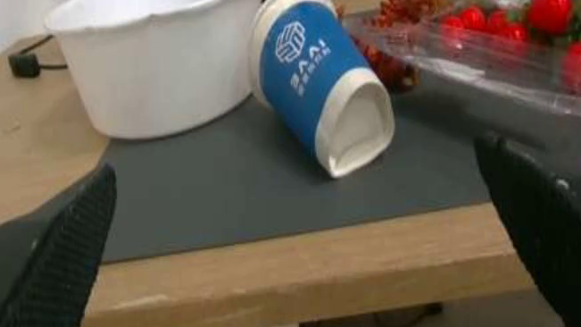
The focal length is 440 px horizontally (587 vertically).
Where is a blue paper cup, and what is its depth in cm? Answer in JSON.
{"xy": [311, 74], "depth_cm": 30.1}
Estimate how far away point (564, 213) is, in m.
0.086
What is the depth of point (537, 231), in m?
0.096
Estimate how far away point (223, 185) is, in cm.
31.6
